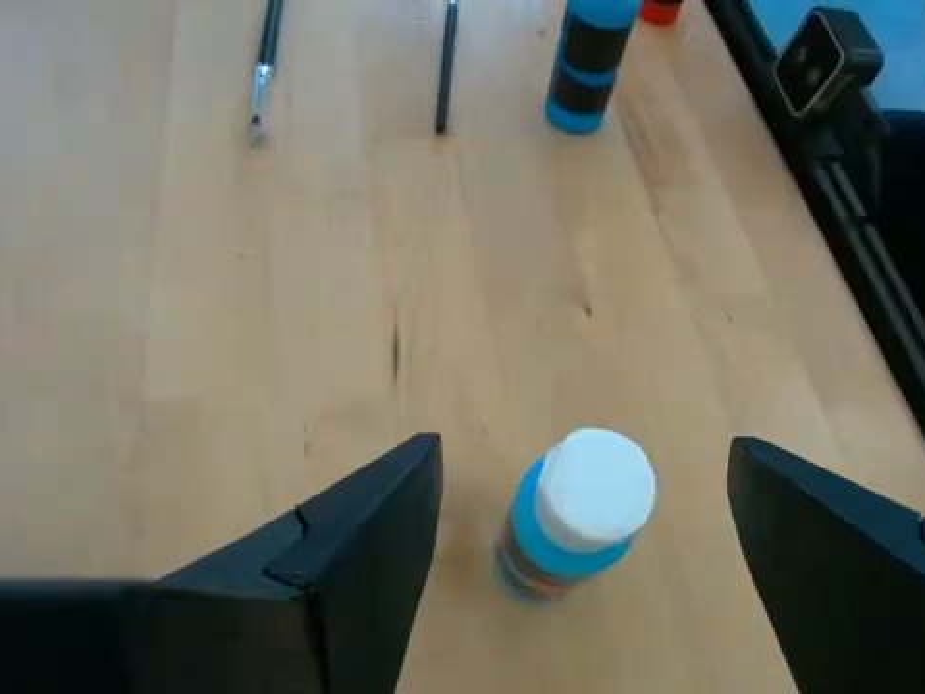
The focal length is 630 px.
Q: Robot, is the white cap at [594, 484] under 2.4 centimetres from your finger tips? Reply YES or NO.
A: NO.
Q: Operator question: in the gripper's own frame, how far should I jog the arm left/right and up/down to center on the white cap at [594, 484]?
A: 0.6 centimetres to the right; 2.3 centimetres down.
